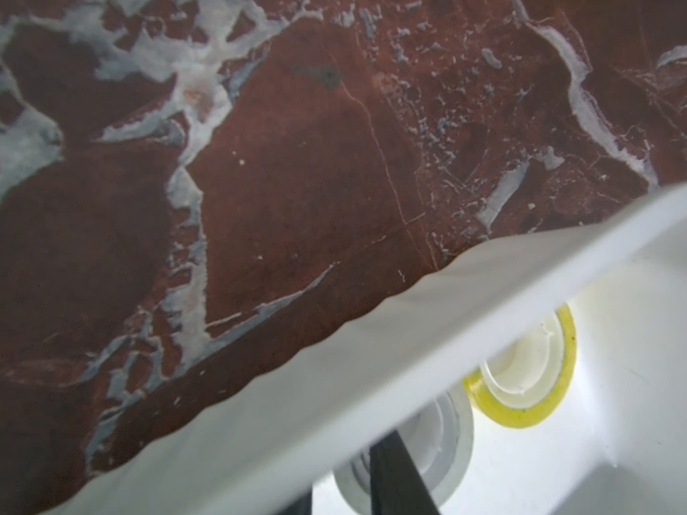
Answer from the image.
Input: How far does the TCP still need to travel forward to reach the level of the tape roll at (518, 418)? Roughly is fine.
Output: 7 mm
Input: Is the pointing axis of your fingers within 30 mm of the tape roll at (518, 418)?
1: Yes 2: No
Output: 2
